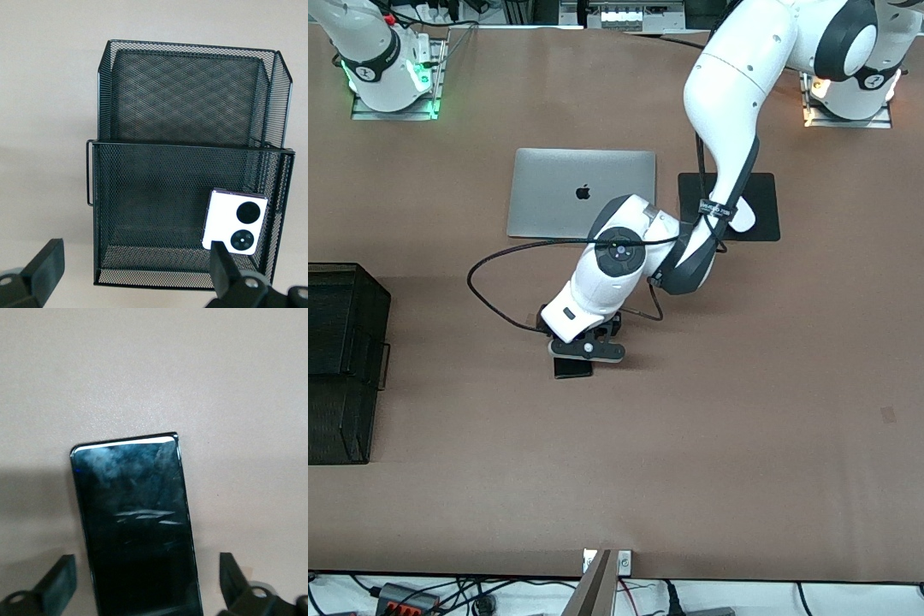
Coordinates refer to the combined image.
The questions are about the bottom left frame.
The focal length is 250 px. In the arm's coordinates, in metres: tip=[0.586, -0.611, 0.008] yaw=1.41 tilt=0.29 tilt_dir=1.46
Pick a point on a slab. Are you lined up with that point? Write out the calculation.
Slab: at (136, 520)
Where the gripper would land: (147, 556)
Error right in the picture ≈ -0.006 m
Error up in the picture ≈ 0.025 m
Picture right, in the arm's axes = (cos(yaw), sin(yaw)) = (cos(1.41), sin(1.41)) = (0.160, 0.987)
Picture up, in the arm's axes = (-sin(yaw), cos(yaw)) = (-0.987, 0.160)
Move = error right × picture right + error up × picture up = -0.006 × (0.160, 0.987) + 0.025 × (-0.987, 0.160) = (-0.026, -0.002) m
New position = tip + move = (0.586, -0.611) + (-0.026, -0.002) = (0.560, -0.613) m
Distance to move = √((-0.026)² + (-0.002)²) = 0.026 m
Lined up (within 0.02 m)? 0.026 ≥ 0.02, so no
